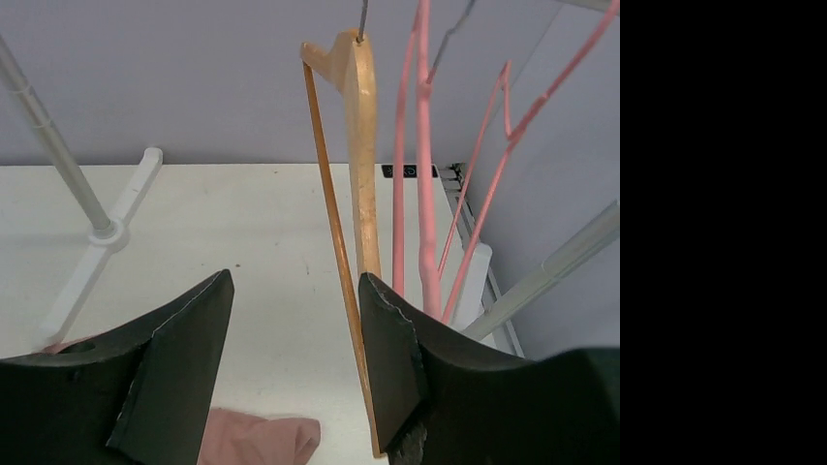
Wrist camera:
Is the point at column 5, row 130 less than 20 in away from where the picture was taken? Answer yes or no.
No.
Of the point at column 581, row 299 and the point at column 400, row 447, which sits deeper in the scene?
the point at column 581, row 299
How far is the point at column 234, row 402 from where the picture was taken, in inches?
Roughly 19.9 in.
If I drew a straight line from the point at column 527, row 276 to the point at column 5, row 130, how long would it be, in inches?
It's about 31.5 in.
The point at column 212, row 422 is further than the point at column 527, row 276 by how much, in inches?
About 3.9 in further away.
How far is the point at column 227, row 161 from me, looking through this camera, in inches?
Roughly 28.8 in.
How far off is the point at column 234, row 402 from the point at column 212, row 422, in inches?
Close to 1.5 in.
